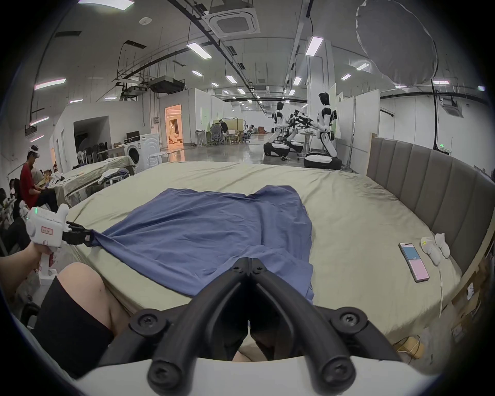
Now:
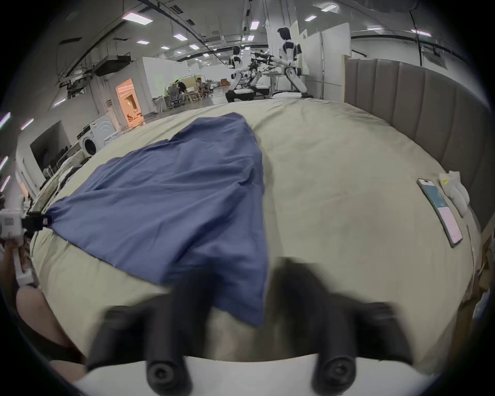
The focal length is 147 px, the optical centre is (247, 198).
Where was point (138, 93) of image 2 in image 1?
[183, 121]
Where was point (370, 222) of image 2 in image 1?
[359, 262]
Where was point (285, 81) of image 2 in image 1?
[318, 141]
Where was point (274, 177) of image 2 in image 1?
[317, 237]
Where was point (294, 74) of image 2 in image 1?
[328, 138]
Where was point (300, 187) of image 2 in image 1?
[328, 243]
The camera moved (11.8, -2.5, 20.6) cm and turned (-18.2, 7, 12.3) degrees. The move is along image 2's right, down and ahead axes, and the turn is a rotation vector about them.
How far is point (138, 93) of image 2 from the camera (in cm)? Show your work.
In image 1: (183, 121)
Lens distortion: too large to triangulate
Depth by eye ≈ 446.3 cm
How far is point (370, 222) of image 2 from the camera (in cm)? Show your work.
In image 1: (359, 262)
Lens distortion: too large to triangulate
Depth by eye ≈ 13.0 cm
